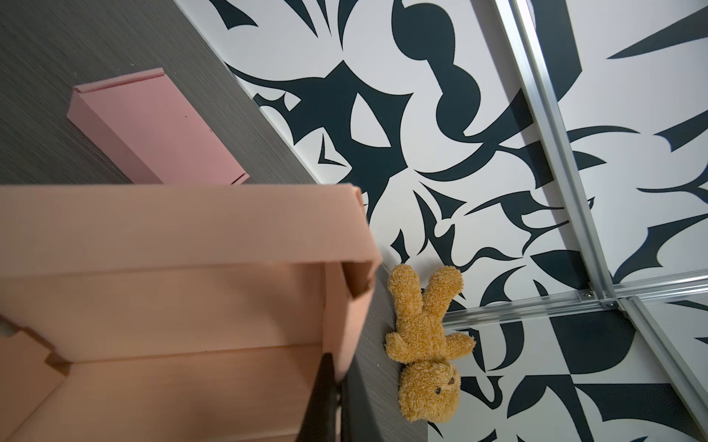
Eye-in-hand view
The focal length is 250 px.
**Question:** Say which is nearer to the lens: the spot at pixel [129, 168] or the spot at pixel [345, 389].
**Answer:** The spot at pixel [345, 389].

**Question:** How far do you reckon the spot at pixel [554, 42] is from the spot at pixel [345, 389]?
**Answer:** About 51.0cm.

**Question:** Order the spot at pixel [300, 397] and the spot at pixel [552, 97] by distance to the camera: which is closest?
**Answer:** The spot at pixel [300, 397].

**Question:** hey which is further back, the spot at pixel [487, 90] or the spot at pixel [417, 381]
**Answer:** The spot at pixel [417, 381].

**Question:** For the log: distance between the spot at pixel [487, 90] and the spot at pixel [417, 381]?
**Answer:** About 53.5cm.

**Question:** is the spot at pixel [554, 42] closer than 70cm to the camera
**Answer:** Yes.

